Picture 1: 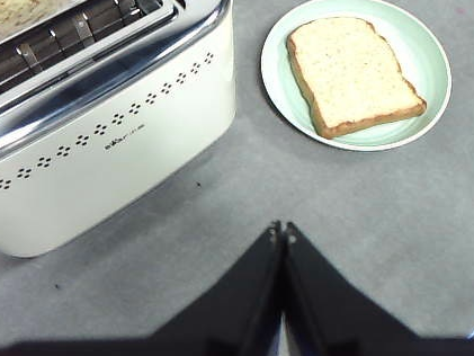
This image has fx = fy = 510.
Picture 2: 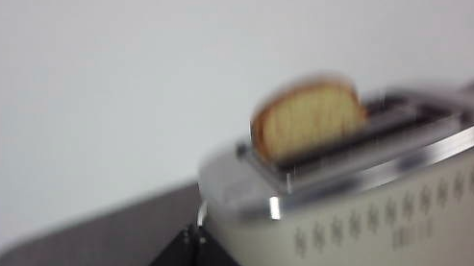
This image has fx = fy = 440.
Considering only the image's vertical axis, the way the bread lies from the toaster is up.
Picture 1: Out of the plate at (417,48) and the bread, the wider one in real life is the plate.
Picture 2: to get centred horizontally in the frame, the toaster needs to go left.
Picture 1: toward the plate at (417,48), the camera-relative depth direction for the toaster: farther
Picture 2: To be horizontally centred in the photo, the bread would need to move left.
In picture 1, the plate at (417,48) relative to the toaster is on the right.
